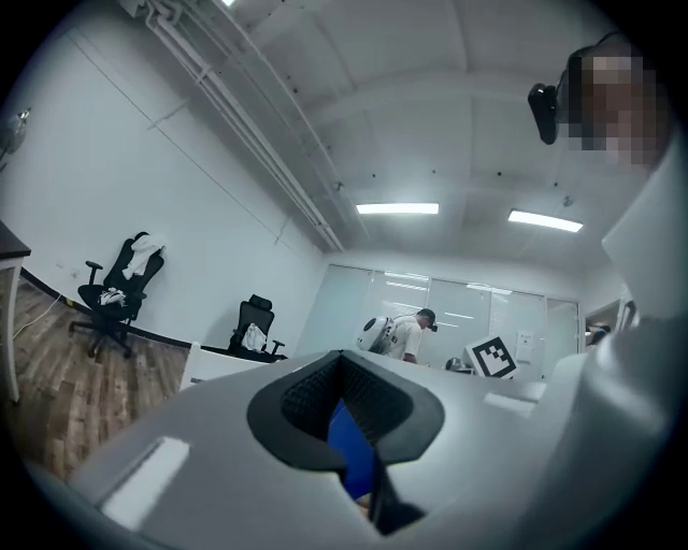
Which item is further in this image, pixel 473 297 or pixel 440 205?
pixel 440 205

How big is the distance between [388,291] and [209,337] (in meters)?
3.021

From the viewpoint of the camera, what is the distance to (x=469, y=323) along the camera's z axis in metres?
2.125

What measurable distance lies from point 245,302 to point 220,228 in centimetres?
106.7

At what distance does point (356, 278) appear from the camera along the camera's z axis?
3.338m

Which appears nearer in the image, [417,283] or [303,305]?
[417,283]

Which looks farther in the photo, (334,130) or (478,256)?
(478,256)

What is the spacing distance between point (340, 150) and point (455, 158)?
1.868m

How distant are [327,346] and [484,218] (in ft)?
12.561

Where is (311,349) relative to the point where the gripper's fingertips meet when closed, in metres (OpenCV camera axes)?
(-0.556, 1.502, 2.913)

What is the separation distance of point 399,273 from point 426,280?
51.9 centimetres

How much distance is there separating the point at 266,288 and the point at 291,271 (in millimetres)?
635

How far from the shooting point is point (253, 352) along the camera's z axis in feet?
5.429

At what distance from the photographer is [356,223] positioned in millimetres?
3609

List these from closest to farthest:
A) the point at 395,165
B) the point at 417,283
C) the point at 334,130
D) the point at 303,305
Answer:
the point at 334,130 < the point at 395,165 < the point at 417,283 < the point at 303,305

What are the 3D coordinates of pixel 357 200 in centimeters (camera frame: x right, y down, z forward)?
(39.2, -150.8, 327.3)

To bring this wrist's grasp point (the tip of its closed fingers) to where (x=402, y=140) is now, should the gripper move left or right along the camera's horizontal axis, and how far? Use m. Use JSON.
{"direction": "right", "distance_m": 0.940}

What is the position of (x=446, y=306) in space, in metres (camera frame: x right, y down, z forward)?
(1.799, 0.592, 2.404)

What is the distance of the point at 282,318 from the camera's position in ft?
9.775

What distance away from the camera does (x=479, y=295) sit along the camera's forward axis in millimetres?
2215

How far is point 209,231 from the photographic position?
5.775 ft

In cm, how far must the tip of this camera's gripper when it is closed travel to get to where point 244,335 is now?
217.0

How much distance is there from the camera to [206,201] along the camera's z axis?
1.655 m

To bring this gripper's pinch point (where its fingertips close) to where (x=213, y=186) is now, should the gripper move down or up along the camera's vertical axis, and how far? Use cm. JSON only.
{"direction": "up", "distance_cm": 117.0}

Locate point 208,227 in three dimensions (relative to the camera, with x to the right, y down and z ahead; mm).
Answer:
(-1687, -572, 1736)

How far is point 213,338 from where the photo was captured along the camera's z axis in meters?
1.911

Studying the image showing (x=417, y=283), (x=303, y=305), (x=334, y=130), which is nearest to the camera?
(x=334, y=130)
